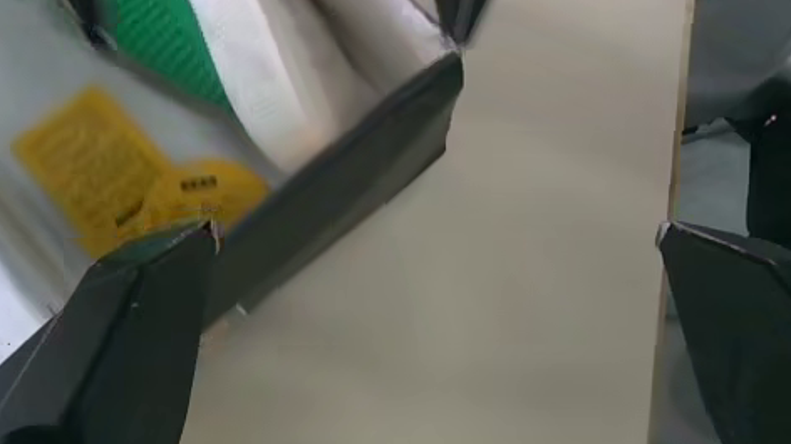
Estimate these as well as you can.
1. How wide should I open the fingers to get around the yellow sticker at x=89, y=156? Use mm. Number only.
33
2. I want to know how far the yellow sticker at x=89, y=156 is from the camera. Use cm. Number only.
20
